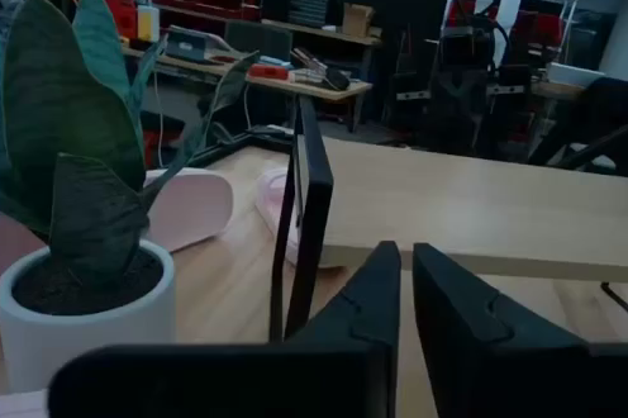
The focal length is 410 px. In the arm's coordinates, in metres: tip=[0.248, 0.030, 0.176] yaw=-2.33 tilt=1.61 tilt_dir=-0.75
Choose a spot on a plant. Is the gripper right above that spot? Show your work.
Plant: pixel (52, 160)
Going straight down, the gripper lands at: (370, 400)
Offset right in the image ≈ -0.155 m
Offset up in the image ≈ 0.085 m
Image right, in the arm's axes = (cos(yaw), sin(yaw)) = (cos(-2.33), sin(-2.33)) = (-0.688, -0.725)
Image up, in the arm's axes = (-sin(yaw), cos(yaw)) = (0.725, -0.688)
Move = offset right × image right + offset up × image up = -0.155 × (-0.688, -0.725) + 0.085 × (0.725, -0.688) = (0.168, 0.054) m
Target = tip + move = (0.248, 0.030) + (0.168, 0.054) = (0.416, 0.084) m
Length of the move = √(0.168² + 0.054²) = 0.176 m
Lined up (within 0.02 m)? 0.176 ≥ 0.02, so no
